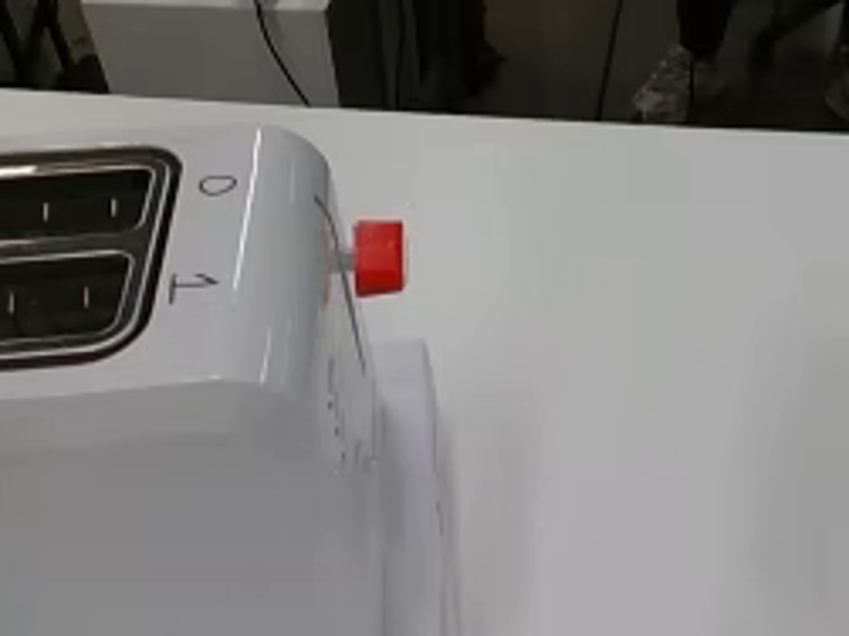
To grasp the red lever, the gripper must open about 2.0 cm.
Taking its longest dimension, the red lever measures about 3.1 cm.
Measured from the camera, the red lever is 40.0 cm away.
